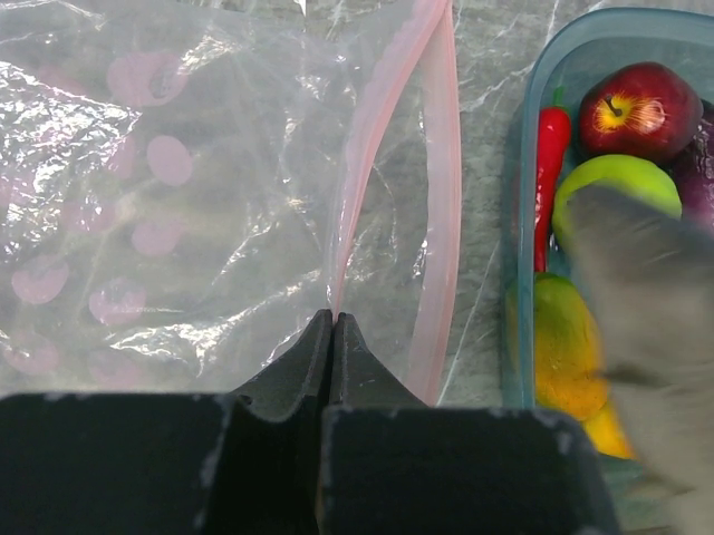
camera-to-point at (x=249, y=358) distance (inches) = 11.8
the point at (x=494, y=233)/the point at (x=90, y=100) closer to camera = point at (x=90, y=100)
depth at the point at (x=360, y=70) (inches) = 12.5
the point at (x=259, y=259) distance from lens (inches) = 11.9
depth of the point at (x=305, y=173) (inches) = 12.1
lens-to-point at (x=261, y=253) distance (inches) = 11.9
